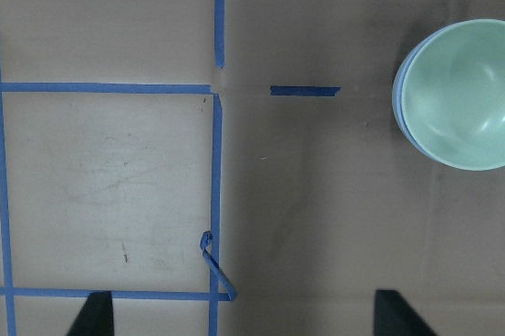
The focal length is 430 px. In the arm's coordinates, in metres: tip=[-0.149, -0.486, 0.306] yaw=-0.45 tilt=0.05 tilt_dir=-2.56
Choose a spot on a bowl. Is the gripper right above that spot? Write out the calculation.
Bowl: pixel (448, 87)
Spot straight below the gripper: (232, 151)
Gap right in the image ≈ 0.225 m
Gap up in the image ≈ 0.068 m
Image right, in the arm's axes = (cos(yaw), sin(yaw)) = (cos(-0.45), sin(-0.45)) = (0.900, -0.435)
Image up, in the arm's axes = (-sin(yaw), cos(yaw)) = (0.435, 0.900)
Move = gap right · image right + gap up · image up = 0.225 · (0.900, -0.435) + 0.068 · (0.435, 0.900) = (0.232, -0.037) m
Target = tip + move = (-0.149, -0.486) + (0.232, -0.037) = (0.083, -0.523) m
Length of the move = √(0.232² + (-0.037)²) = 0.235 m
Lined up (within 0.02 m)? 0.235 ≥ 0.02, so no
